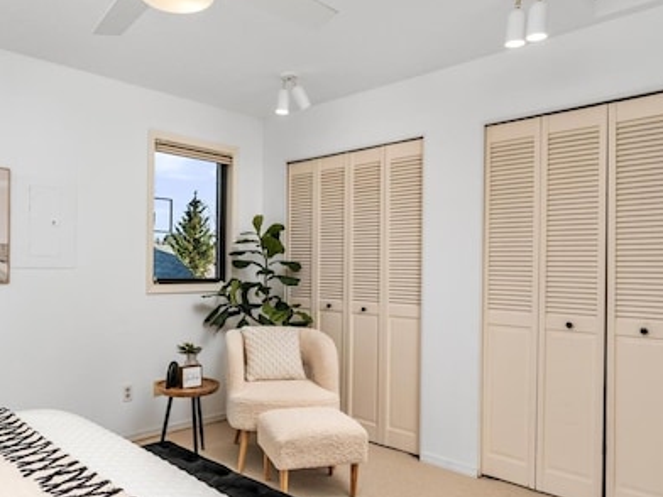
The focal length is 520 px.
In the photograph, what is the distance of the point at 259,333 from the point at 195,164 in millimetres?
1504

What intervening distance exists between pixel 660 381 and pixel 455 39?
2043 millimetres

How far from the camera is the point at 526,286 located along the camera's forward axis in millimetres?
3201

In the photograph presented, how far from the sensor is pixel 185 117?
3.86 m

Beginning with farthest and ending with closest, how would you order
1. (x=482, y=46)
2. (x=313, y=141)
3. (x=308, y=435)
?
1. (x=313, y=141)
2. (x=482, y=46)
3. (x=308, y=435)

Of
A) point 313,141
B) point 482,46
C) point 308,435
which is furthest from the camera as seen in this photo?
point 313,141

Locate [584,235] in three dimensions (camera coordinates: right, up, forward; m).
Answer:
(1.33, 0.06, 3.03)

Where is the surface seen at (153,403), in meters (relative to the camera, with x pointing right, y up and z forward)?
(-1.29, -1.12, 3.55)

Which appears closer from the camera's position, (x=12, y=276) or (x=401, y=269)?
(x=12, y=276)

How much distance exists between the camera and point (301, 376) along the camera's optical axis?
346 cm

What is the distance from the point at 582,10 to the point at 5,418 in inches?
126

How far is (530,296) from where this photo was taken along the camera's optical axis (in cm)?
319

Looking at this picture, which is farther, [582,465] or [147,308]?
[147,308]

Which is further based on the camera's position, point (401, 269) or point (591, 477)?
point (401, 269)

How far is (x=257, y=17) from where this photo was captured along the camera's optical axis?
265 cm

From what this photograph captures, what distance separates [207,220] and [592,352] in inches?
109

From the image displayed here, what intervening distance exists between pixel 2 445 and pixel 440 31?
9.23ft

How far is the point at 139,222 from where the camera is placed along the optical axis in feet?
11.6

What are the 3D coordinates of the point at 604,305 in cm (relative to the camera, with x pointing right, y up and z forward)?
(140, -30, 295)

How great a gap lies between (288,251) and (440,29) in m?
2.02

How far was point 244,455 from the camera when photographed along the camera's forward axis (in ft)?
9.88

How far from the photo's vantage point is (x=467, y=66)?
3.41 meters

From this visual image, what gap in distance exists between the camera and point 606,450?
2.89 m
